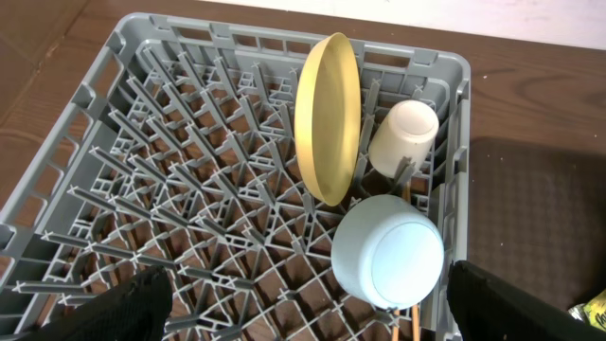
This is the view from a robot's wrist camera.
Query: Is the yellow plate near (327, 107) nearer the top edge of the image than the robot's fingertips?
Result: Yes
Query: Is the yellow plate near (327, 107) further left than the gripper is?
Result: No
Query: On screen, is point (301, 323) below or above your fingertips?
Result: Below
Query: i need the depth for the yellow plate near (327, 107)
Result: 37.2 cm
